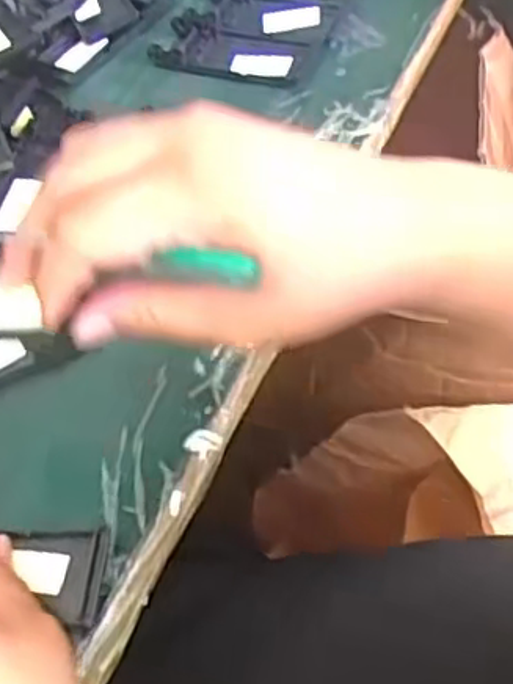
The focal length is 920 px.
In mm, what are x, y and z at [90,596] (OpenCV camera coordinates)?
(-63, 97, 364)

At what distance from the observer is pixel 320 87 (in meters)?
0.52

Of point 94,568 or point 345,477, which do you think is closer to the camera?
point 94,568

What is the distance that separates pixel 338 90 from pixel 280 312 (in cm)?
23.5

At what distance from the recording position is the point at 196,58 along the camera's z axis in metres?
0.55

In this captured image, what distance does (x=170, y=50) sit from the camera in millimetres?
551

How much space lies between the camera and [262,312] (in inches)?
12.75

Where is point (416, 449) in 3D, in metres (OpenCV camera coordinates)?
(0.131, 0.087, 0.762)

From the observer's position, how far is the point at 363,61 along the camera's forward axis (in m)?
0.53

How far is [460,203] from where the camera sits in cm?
34.5

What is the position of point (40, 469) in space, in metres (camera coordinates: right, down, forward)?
(-0.095, 0.056, 0.414)

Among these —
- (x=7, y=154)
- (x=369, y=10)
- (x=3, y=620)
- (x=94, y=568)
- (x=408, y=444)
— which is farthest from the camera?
(x=408, y=444)

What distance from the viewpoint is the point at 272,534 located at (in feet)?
2.76

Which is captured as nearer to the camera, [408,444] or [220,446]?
[220,446]

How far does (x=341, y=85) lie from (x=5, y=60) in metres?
0.20

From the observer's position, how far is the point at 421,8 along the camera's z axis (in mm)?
549

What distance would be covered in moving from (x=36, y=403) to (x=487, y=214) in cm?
21.7

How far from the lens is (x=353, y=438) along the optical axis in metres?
0.75

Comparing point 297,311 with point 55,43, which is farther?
point 55,43

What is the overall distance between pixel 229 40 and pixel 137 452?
279mm

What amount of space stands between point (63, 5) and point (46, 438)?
0.29 meters

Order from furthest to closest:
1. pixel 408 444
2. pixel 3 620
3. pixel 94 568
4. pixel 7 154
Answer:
1. pixel 408 444
2. pixel 7 154
3. pixel 94 568
4. pixel 3 620

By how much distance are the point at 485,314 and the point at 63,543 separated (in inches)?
7.55
